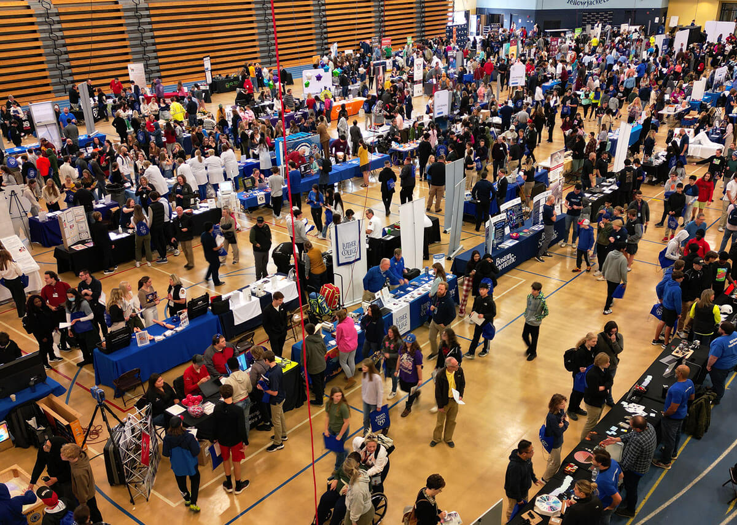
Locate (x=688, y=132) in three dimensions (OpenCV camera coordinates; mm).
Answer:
(9711, -3929, 18391)

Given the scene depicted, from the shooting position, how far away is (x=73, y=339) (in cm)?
1037

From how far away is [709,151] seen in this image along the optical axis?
18.3 metres

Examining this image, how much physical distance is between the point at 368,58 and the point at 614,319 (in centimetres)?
2898

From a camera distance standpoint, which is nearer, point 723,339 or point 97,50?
point 723,339

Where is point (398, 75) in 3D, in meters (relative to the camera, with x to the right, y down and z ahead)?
(1.62, -10.01, 32.41)

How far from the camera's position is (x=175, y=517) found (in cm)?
698

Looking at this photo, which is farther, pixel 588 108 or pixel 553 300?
pixel 588 108

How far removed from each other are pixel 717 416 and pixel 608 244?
13.5 feet

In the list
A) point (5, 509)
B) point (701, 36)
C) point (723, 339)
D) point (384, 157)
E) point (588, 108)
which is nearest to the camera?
point (5, 509)

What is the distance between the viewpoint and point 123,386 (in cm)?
879

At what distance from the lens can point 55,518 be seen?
19.8 feet

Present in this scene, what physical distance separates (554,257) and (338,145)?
7.71m

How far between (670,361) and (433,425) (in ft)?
11.1

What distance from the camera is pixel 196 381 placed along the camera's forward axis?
26.6 feet

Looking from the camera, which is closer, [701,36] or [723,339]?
[723,339]

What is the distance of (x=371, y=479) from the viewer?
6227mm

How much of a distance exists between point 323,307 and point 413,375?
245 centimetres

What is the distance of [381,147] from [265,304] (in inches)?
396

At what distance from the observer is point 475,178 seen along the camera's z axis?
16.9m

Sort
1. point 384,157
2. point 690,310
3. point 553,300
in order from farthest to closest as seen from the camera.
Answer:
1. point 384,157
2. point 553,300
3. point 690,310

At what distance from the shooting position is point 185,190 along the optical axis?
14148mm

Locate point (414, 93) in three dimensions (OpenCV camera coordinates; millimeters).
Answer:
(2225, -8244, 29500)
